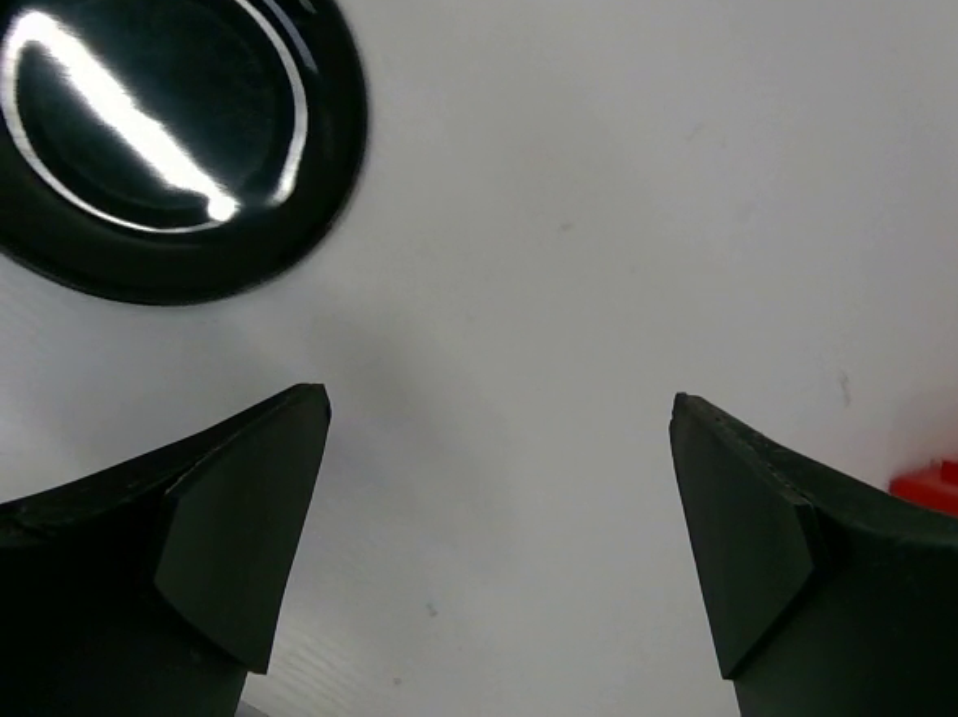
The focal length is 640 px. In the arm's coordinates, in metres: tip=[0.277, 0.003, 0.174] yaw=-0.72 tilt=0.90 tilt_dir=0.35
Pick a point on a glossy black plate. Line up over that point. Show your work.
Glossy black plate: pixel (186, 111)
Where the gripper would land: (326, 332)
Offset right in the image ~ -0.052 m
Offset up in the image ~ 0.088 m
Image right, in the arm's axes = (cos(yaw), sin(yaw)) = (cos(-0.72), sin(-0.72)) = (0.752, -0.659)
Image up, in the arm's axes = (-sin(yaw), cos(yaw)) = (0.659, 0.752)
Move = offset right * image right + offset up * image up = -0.052 * (0.752, -0.659) + 0.088 * (0.659, 0.752) = (0.019, 0.100) m
Goal = tip + move = (0.277, 0.003) + (0.019, 0.100) = (0.296, 0.103) m
Distance to move = sqrt(0.019**2 + 0.100**2) = 0.102 m
Already lined up (within 0.02 m)? 0.102 >= 0.02, so no
